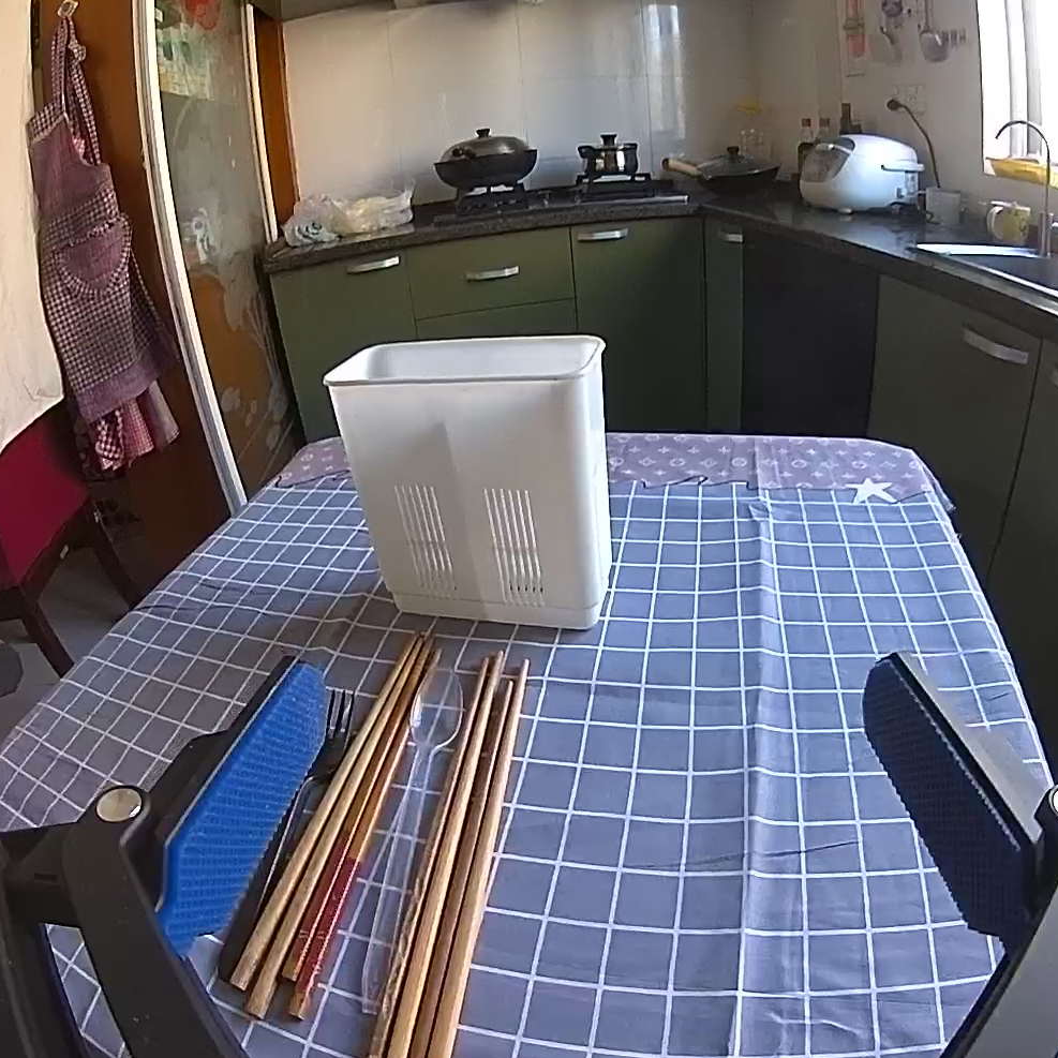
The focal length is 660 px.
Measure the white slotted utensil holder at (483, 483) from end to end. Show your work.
Actual size: about 16.4 cm
Edge pixels: (463, 339), (473, 620)
Apparent size = sqrt((473 - 463)^2 + (620 - 339)^2) = 281 px
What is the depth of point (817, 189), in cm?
152.5
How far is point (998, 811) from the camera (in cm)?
6.4
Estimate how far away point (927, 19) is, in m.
1.27
